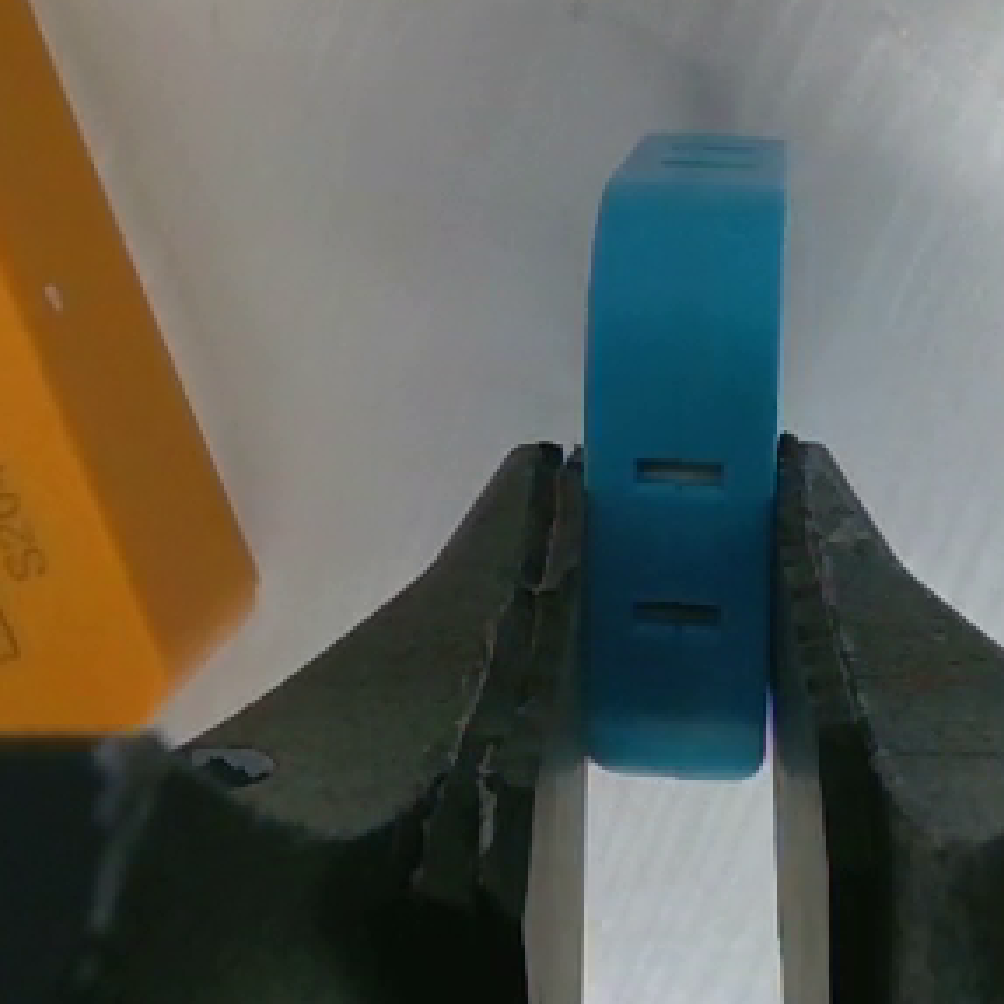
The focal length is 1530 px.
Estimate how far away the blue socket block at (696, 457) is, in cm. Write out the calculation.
True size: about 1.6 cm
Edges: (587, 453), (775, 460)
Size in the image = sqrt((775 - 587)^2 + (460 - 453)^2) = 188 px
Depth = focal length * true size / size in the image = 1530 * 1.6 / 188 = 13.0 cm
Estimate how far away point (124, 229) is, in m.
0.205
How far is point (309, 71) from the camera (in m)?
0.199
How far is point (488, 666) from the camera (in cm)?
8.9
